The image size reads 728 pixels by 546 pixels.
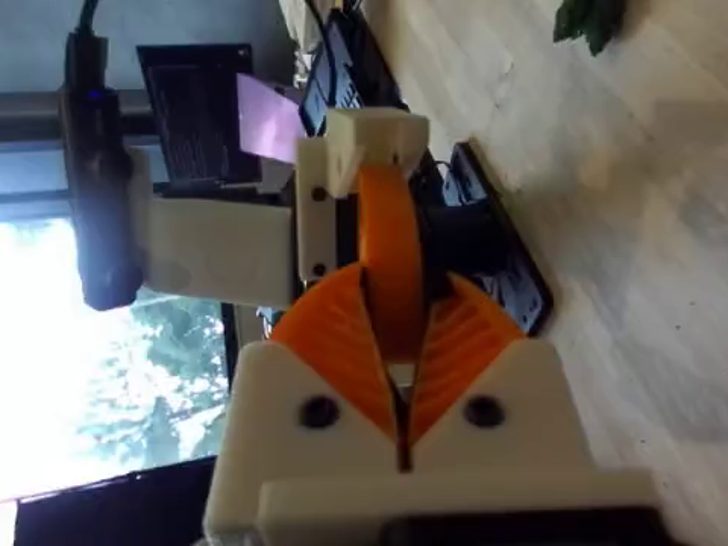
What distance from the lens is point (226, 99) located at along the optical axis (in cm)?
217.2

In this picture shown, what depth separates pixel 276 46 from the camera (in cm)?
298.8

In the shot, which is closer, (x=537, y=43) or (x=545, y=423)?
(x=545, y=423)

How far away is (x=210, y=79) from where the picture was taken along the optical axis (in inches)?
84.31

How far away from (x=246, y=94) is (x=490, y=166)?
5.826 feet

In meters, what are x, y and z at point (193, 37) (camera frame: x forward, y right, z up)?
(2.906, -0.881, 1.225)

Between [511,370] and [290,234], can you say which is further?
[290,234]

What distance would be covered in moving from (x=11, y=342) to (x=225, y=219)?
136.36 inches

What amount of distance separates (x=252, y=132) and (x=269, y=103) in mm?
156

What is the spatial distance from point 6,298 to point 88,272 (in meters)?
3.504

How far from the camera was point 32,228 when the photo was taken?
3.449 metres

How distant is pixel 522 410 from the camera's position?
135 millimetres

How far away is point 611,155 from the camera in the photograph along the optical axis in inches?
13.55

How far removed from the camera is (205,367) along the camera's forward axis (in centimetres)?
337.8

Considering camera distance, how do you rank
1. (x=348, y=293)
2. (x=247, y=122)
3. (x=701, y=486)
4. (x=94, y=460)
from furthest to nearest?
(x=94, y=460), (x=247, y=122), (x=701, y=486), (x=348, y=293)

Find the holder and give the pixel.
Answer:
[370,144]

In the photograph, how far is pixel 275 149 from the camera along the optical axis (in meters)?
2.068

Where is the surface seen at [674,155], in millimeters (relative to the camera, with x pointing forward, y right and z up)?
(295, 170, 64)
